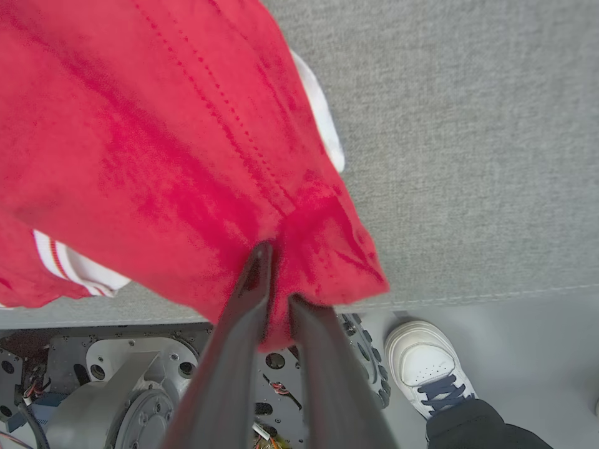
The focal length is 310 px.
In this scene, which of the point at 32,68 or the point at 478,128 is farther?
the point at 478,128

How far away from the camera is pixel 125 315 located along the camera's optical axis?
0.149m

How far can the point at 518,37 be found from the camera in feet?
0.344

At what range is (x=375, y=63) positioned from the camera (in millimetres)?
108

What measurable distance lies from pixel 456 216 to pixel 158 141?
11.4 centimetres

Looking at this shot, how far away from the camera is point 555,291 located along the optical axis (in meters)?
0.139

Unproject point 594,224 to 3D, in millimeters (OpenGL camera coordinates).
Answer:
(115, 0, -126)

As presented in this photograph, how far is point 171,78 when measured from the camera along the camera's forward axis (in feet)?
0.282

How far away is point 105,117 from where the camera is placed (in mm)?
92

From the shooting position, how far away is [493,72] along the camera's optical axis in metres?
0.108

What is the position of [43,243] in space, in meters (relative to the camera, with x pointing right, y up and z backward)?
(-0.105, -0.008, -0.113)

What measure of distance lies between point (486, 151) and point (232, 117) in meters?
0.092

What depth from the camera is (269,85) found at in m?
0.093

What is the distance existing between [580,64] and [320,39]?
0.287 feet

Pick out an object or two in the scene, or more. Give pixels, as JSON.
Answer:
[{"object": "garment", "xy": [118, 156]}]

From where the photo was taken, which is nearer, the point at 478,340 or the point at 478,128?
the point at 478,128

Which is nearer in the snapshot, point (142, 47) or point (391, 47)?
point (142, 47)

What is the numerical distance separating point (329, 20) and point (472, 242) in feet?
0.329
